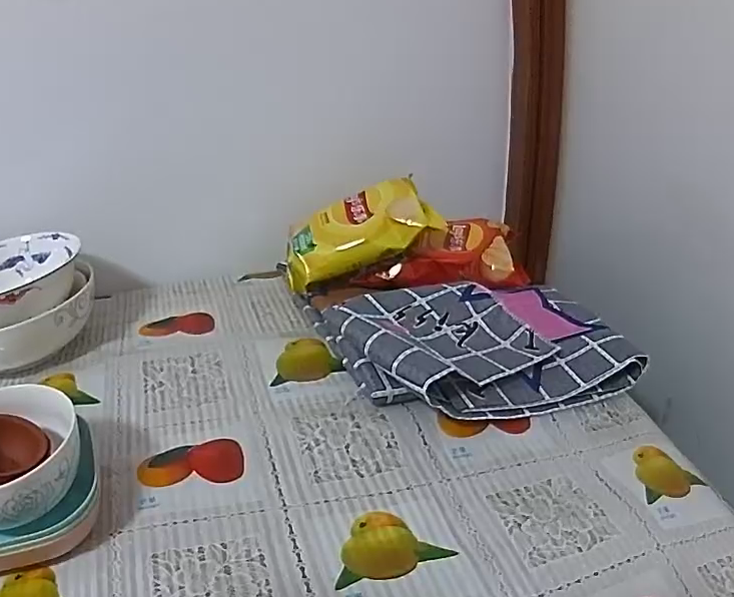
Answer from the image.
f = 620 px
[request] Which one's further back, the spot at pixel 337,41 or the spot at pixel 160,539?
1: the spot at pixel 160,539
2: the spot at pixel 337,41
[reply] 2
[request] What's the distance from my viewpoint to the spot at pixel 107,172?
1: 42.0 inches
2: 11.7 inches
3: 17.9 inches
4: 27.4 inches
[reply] 4
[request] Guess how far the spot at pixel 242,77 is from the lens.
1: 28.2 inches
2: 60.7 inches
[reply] 1
